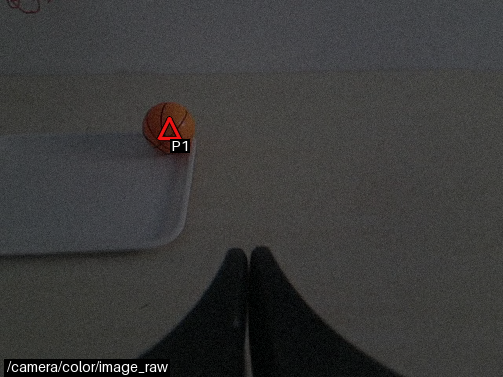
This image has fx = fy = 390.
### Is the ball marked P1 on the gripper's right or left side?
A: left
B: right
A

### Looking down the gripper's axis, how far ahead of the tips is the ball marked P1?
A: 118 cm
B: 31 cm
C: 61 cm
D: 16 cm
B

